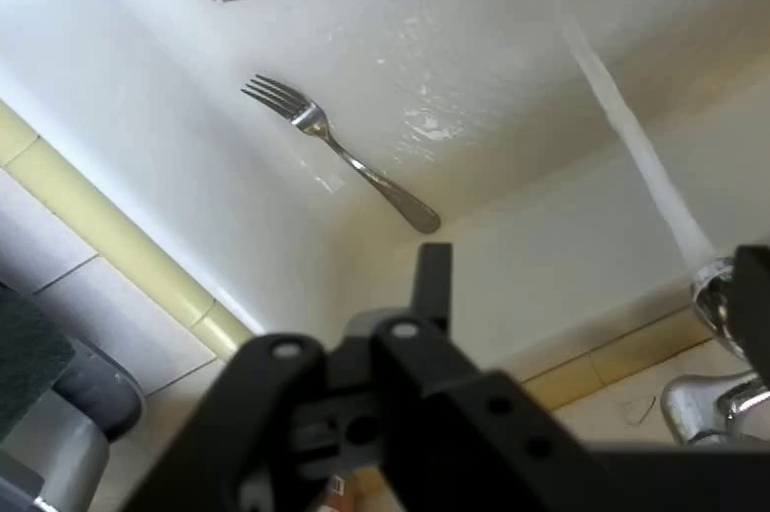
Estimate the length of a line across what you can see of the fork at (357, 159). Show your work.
True size: about 20.6 cm
Opposite edges: (253, 77), (439, 224)
Size in pixels = sqrt((439 - 253)^2 + (224 - 77)^2) = 237 px
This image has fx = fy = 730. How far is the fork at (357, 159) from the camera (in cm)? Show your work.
Depth = focal length * true size / size in pixels = 730 * 20.6 / 237 = 63.5 cm
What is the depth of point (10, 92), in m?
0.421
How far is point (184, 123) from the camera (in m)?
0.538
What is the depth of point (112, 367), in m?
0.450
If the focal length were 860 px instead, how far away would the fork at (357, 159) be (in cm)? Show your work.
Depth = focal length * true size / size in pixels = 860 * 20.6 / 237 = 74.8 cm
